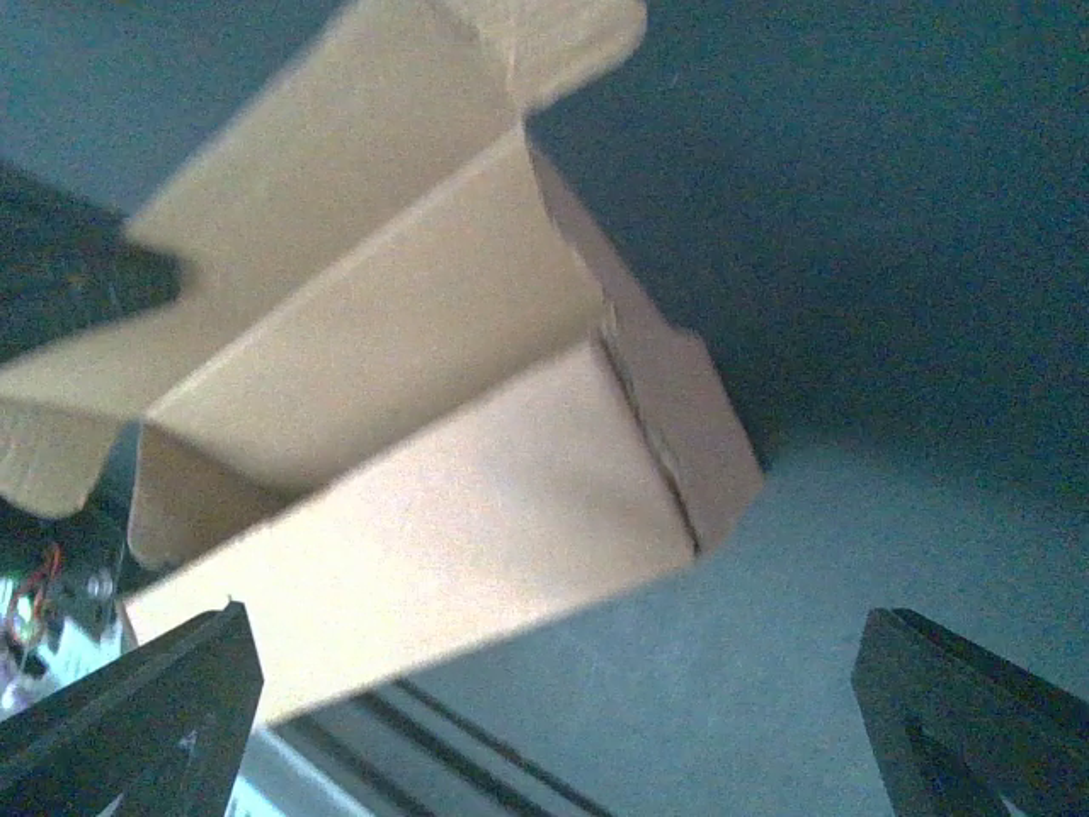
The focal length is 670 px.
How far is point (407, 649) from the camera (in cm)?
15.8
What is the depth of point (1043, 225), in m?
0.177
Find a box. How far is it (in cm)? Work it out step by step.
Pixel: (426, 494)
Endpoints: (263, 92), (468, 648)
Size in pixels = √((468 - 263)² + (648 - 92)²) = 593 px
Actual size ≈ 13.4 cm
Distance from the camera = focal length × actual size / size in pixels = 670 × 13.4 / 593 = 15.1 cm
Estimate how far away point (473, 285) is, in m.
0.206
